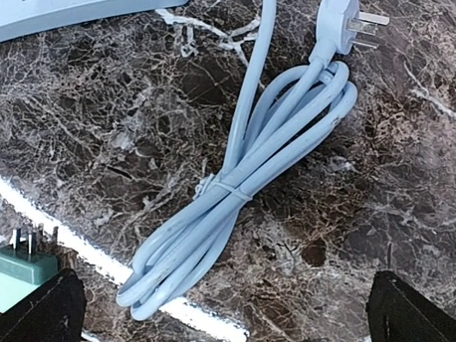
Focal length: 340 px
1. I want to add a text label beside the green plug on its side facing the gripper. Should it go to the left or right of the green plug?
Right
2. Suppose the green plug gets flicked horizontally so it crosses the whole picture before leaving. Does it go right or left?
Right
